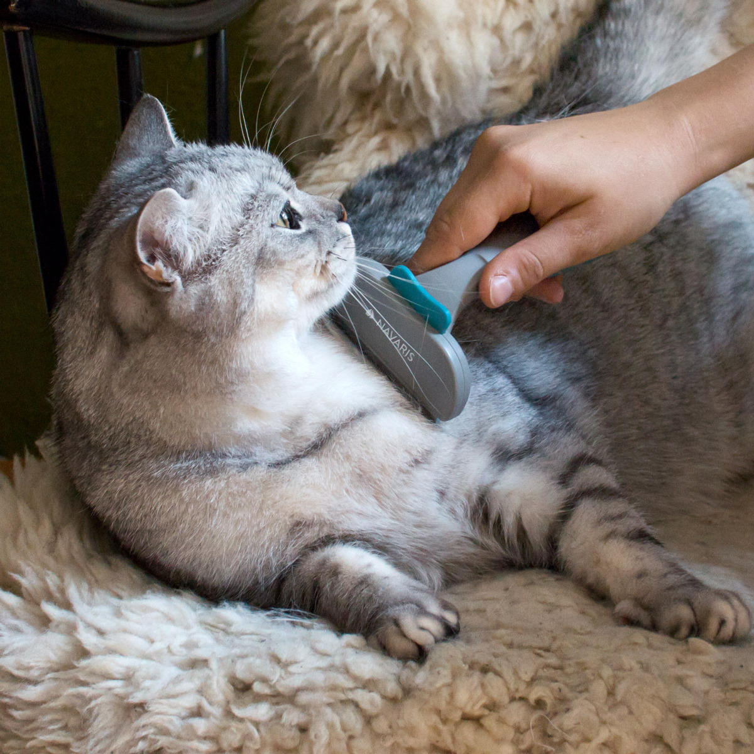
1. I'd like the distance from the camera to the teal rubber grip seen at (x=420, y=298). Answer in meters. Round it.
It's 0.50 m away.
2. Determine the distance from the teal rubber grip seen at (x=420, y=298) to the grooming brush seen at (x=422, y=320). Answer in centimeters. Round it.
1 cm
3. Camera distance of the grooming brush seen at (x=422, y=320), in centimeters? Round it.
The grooming brush seen at (x=422, y=320) sits about 50 cm away.
